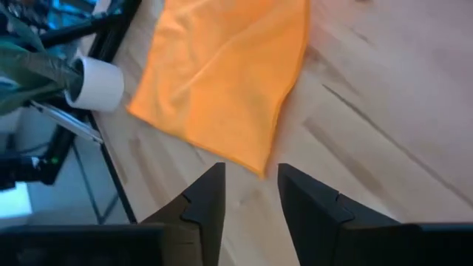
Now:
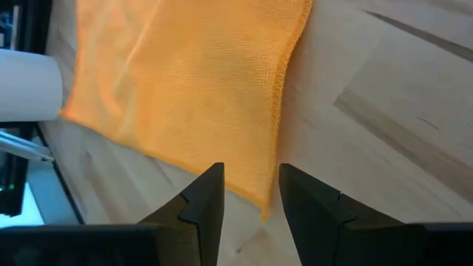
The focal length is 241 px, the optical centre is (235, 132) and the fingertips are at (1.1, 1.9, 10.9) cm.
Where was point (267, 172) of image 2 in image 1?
[265, 156]
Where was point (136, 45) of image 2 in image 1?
[195, 75]
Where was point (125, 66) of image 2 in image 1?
[184, 86]
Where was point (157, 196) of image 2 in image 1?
[191, 173]
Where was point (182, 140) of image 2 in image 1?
[216, 136]
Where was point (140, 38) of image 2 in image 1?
[198, 71]
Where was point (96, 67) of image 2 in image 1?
[158, 81]
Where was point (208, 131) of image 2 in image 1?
[233, 132]
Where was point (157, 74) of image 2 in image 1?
[206, 94]
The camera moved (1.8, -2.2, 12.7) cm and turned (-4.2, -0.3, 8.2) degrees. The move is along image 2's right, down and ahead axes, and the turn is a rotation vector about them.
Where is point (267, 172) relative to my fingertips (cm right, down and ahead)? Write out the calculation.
Same point in image 1: (265, 156)
Lens distortion: small
Corrected for the turn = (265, 156) rotated by (4.2, 0.3, -8.2) degrees = (268, 134)
Parallax in y = 134 − 172 = -38 px
Pixels from centre = 134 − 132 = 2 px
Depth = (focal length × move down − pixels from centre × move ahead) / parallax = (241 × (-2.2) − 2 × 12.7) / (-38) = (-530.2 − 25.4) / (-38) = -555.6 / (-38) = 14.6 cm
Right of the camera = (x − centre x) × depth / focal length = (267 − 235) × 14.6 / 241 = 1.9 cm
Down from the camera = (y − centre y) × depth / focal length = (172 − 132) × 14.6 / 241 = 2.4 cm
Offset = (right, down, depth) − fingertips = (1.9, 2.4, 14.6) − (1.1, 1.9, 10.9) = (0.8, 0.5, 3.7) cm
If I closed now, would that point be between the fingertips? no
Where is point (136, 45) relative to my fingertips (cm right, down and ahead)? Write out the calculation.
Same point in image 1: (195, 75)
Lens distortion: small
Corrected for the turn = (195, 75) rotated by (4.2, 0.3, -8.2) degrees = (186, 62)
Parallax in x = 186 − 136 = 50 px
Pixels from centre = 186 − 235 = -49 px
Depth = (focal length × move right − pixels from centre × move ahead) / parallax = (241 × 1.8 − (-49) × 12.7) / 50 = (433.8 − (-622.3)) / 50 = 1056.1 / 50 = 21.1 cm
Right of the camera = (x − centre x) × depth / focal length = (136 − 235) × 21.1 / 241 = -8.7 cm
Down from the camera = (y − centre y) × depth / focal length = (45 − 132) × 21.1 / 241 = -7.6 cm
Offset = (right, down, depth) − fingertips = (-8.7, -7.6, 21.1) − (1.1, 1.9, 10.9) = (-9.8, -9.5, 10.2) cm
If I closed now, would that point be between the fingertips? no
